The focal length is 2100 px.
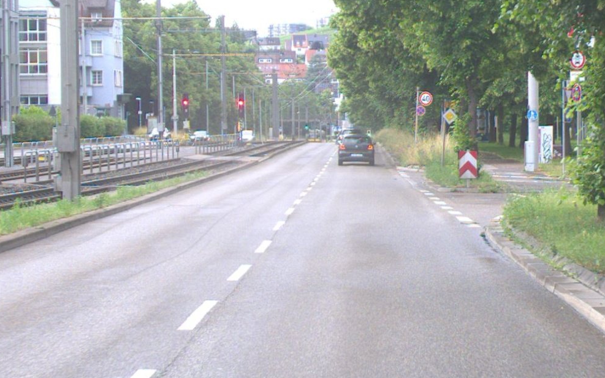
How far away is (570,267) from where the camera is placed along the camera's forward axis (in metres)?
24.0

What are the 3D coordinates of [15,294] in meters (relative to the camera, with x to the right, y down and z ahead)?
(-2.72, 1.00, 20.05)

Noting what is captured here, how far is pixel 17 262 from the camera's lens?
24986 millimetres

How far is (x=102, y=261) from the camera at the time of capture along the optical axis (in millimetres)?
25312

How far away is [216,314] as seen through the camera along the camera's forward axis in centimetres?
1808

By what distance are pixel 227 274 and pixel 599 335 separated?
294 inches

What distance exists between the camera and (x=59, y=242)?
29.6 m

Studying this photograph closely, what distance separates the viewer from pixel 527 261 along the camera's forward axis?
2710 cm

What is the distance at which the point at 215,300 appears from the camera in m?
19.6

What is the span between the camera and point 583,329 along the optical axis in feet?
56.4

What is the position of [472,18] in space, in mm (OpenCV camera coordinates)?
(4894, -4864, 60163)

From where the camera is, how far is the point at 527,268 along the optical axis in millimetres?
25544

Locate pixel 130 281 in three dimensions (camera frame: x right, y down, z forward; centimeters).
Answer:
(-180, 97, 2211)
